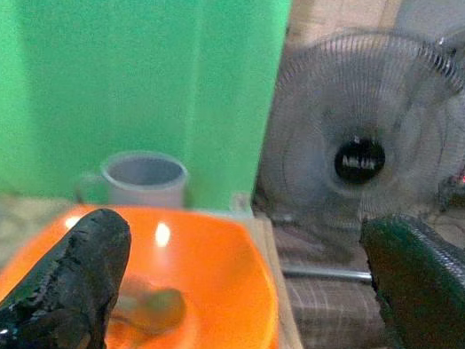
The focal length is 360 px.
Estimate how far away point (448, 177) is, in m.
0.677
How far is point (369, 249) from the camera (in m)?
0.098
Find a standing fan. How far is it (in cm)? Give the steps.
Position in the image: (373, 156)
Opposite edges: (351, 230), (393, 31)
Size in pixels = sqrt((393 - 351)^2 + (230 - 31)^2) = 203 px
Actual size ≈ 39.6 cm
Distance from the camera = focal length * actual size / size in pixels = 360 * 39.6 / 203 = 70.2 cm
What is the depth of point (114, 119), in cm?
36.8
